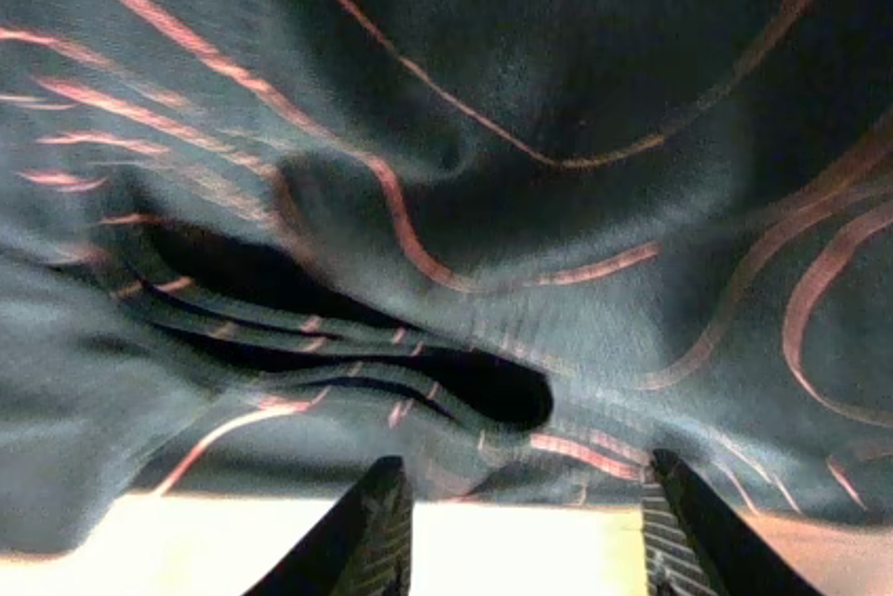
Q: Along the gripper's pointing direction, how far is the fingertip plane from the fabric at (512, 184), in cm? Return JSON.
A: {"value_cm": 4.1}
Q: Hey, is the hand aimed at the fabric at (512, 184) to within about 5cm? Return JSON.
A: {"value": true}
